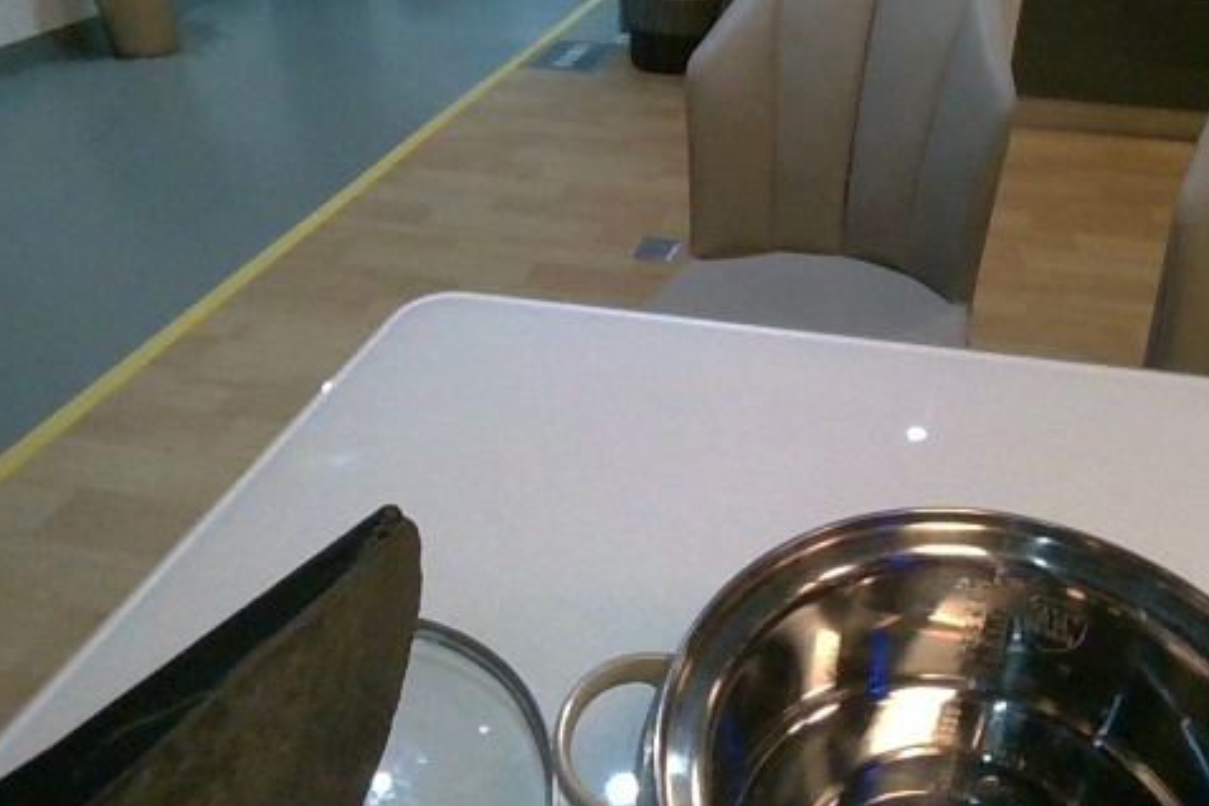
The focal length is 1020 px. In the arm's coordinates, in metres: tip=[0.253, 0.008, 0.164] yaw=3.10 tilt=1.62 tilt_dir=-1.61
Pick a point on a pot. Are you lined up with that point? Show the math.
Pot: at (997, 731)
Spot straight below the gripper: below the picture
Error right in the picture ≈ 0.108 m
Error up in the picture ≈ 0.224 m
Picture right, in the arm's axes = (cos(yaw), sin(yaw)) = (cos(3.10), sin(3.10)) = (-0.999, 0.042)
Picture up, in the arm's axes = (-sin(yaw), cos(yaw)) = (-0.042, -0.999)
Move = error right × picture right + error up × picture up = 0.108 × (-0.999, 0.042) + 0.224 × (-0.042, -0.999) = (-0.117, -0.219) m
Goal = tip + move = (0.253, 0.008) + (-0.117, -0.219) = (0.136, -0.211) m
Length of the move = √((-0.117)² + (-0.219)²) = 0.248 m
Lined up (within 0.02 m)? 0.248 ≥ 0.02, so no
